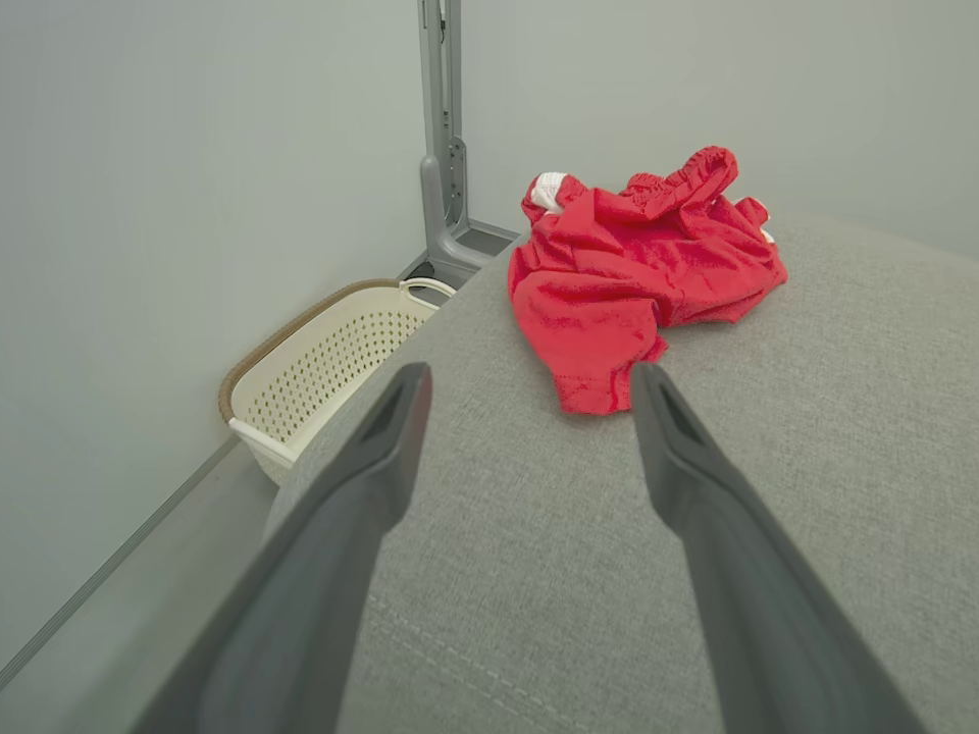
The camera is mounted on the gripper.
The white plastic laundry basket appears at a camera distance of 60.4 centimetres.
